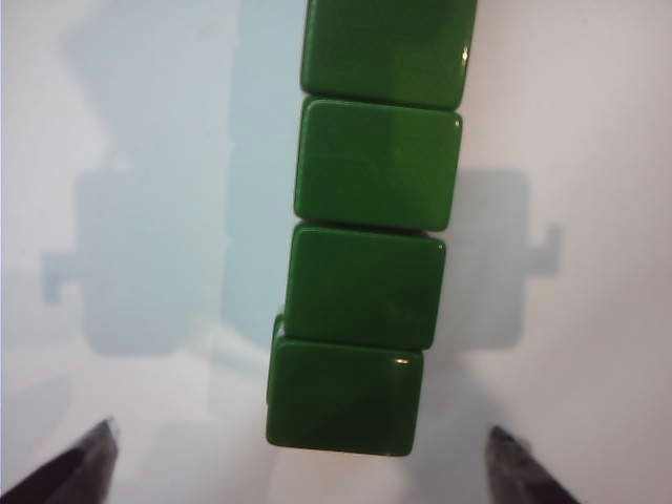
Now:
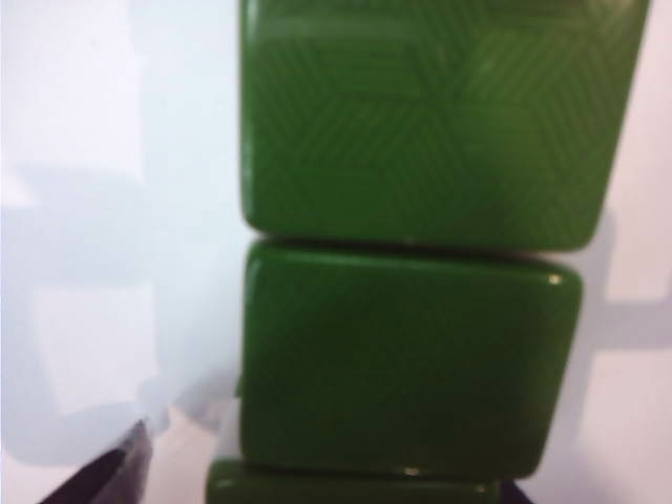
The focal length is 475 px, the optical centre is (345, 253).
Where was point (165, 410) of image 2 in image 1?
[222, 354]
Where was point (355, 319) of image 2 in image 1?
[343, 260]
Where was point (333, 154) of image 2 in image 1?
[335, 184]
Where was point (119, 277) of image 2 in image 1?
[204, 265]
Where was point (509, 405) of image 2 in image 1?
[416, 307]
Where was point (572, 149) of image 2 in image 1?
[434, 185]
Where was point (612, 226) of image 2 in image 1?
[493, 242]
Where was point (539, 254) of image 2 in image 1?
[425, 231]
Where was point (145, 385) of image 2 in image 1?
[212, 337]
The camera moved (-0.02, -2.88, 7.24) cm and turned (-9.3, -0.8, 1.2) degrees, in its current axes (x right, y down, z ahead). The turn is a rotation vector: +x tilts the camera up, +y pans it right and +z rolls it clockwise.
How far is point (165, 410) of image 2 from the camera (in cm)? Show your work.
Same point in image 1: (222, 354)
Lens distortion: small
With the camera's turn undone = (222, 354) rotated by (9.3, 0.8, -1.2) degrees = (233, 278)
Shift in y = 278 - 410 = -132 px
Pixels from centre = 278 - 253 = 25 px
Depth = (focal length × move down - pixels from centre × move ahead) / shift = (475 × (-2.88) - 25 × 7.24) / (-132) = (-1368 - 181) / (-132) = -1549 / (-132) = 11.7 cm
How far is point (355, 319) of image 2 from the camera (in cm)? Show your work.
Same point in image 1: (343, 260)
Lens distortion: small
With the camera's turn undone = (343, 260) rotated by (9.3, 0.8, -1.2) degrees = (349, 182)
Shift in y = 182 - 319 = -137 px
Pixels from centre = 182 - 253 = -71 px
Depth = (focal length × move down - pixels from centre × move ahead) / shift = (475 × (-2.88) - (-71) × 7.24) / (-137) = (-1368 - (-514.04)) / (-137) = -853.96 / (-137) = 6.2 cm
